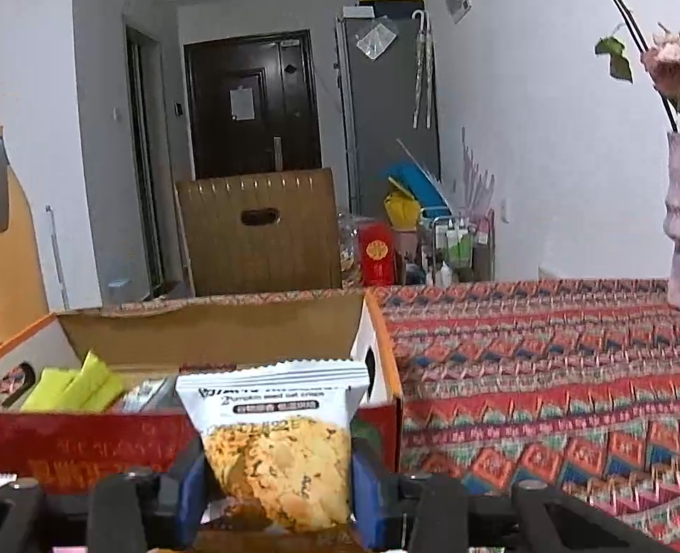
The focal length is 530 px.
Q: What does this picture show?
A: It shows a gripper holding a snack packet in front of an open box on a table with a patterned cloth, in a room with white walls.
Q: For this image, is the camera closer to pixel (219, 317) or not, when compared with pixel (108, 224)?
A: yes
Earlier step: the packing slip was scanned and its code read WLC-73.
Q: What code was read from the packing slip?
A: WLC-73
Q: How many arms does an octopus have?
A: An octopus has eight arms.
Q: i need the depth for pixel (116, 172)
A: 3.12 meters
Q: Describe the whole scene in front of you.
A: An open cardboard box with a few items inside sits on a table covered with a colourful patterned cloth, and a snack packet is held up in front of it. Behind the table are a wooden chair, a dark door with a paper on it, and a tall grey cabinet or fridge. A pink vase with flowers stands at the right edge.
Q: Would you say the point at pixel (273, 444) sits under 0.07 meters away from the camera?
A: no
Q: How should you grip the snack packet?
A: Gently, so the contents don't get crushed.
